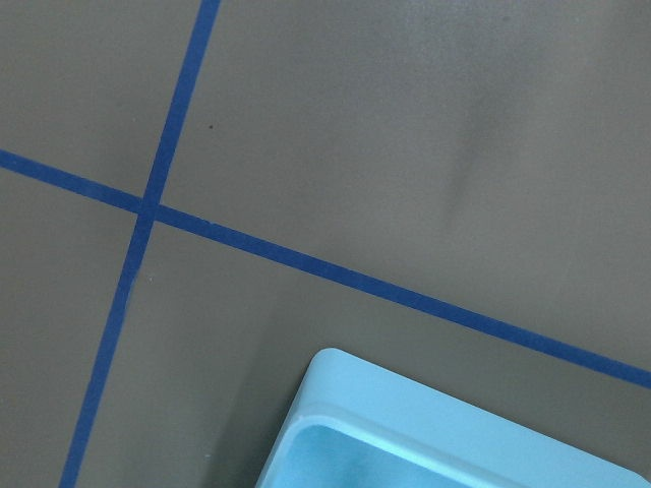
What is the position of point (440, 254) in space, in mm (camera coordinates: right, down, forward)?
(72, 8, 291)

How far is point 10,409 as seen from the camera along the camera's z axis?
31.8 centimetres

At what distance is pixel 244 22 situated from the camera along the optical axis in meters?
0.278

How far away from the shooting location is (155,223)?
29.7 centimetres

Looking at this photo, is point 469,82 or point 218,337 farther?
point 218,337

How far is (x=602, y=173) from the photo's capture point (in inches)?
11.06

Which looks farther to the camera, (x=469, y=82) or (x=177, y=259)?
(x=177, y=259)

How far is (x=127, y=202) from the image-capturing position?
0.296 m

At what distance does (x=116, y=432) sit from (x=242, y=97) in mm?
237

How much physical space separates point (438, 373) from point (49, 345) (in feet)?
0.841

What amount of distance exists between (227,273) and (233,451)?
122mm

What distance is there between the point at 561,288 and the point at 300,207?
0.169 meters

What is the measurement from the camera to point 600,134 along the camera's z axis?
27.8cm

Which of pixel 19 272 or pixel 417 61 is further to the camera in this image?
pixel 19 272

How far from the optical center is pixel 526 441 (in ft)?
0.905

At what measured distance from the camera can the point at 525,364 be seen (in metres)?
0.297

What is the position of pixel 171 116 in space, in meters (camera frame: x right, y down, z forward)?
(-0.095, -0.077, 0.288)

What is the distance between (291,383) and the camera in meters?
0.307

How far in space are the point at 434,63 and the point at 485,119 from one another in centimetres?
4.5

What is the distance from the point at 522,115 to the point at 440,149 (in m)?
0.051

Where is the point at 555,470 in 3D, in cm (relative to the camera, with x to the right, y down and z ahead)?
(12.7, 12.5, 25.7)
